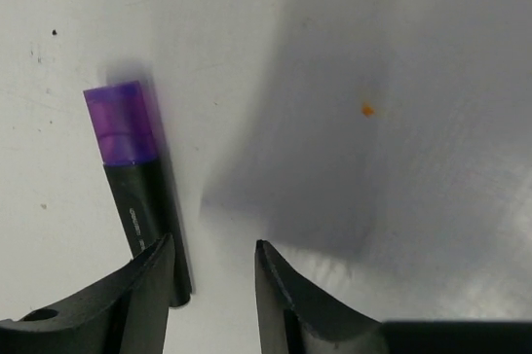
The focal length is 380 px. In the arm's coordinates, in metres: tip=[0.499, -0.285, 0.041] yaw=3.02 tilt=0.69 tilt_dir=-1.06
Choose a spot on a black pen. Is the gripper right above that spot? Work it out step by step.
Black pen: pixel (141, 195)
Where the gripper would land: (233, 232)
Gap right in the picture ≈ -0.037 m
Gap up in the picture ≈ 0.015 m
Picture right, in the arm's axes = (cos(yaw), sin(yaw)) = (cos(3.02), sin(3.02)) = (-0.993, 0.121)
Picture up, in the arm's axes = (-sin(yaw), cos(yaw)) = (-0.121, -0.993)
Move = gap right × picture right + gap up × picture up = -0.037 × (-0.993, 0.121) + 0.015 × (-0.121, -0.993) = (0.035, -0.019) m
Target = tip + move = (0.499, -0.285) + (0.035, -0.019) = (0.534, -0.304) m
Length of the move = √(0.035² + (-0.019)²) = 0.040 m
Lined up (within 0.02 m)? 0.040 ≥ 0.02, so no
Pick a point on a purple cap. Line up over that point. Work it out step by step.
Purple cap: pixel (121, 121)
Where the gripper would land: (233, 232)
Gap right in the picture ≈ -0.044 m
Gap up in the picture ≈ 0.046 m
Picture right, in the arm's axes = (cos(yaw), sin(yaw)) = (cos(3.02), sin(3.02)) = (-0.993, 0.121)
Picture up, in the arm's axes = (-sin(yaw), cos(yaw)) = (-0.121, -0.993)
Move = gap right × picture right + gap up × picture up = -0.044 × (-0.993, 0.121) + 0.046 × (-0.121, -0.993) = (0.038, -0.051) m
Target = tip + move = (0.499, -0.285) + (0.038, -0.051) = (0.537, -0.336) m
Length of the move = √(0.038² + (-0.051)²) = 0.064 m
Lined up already (within 0.02 m)? 0.064 ≥ 0.02, so no
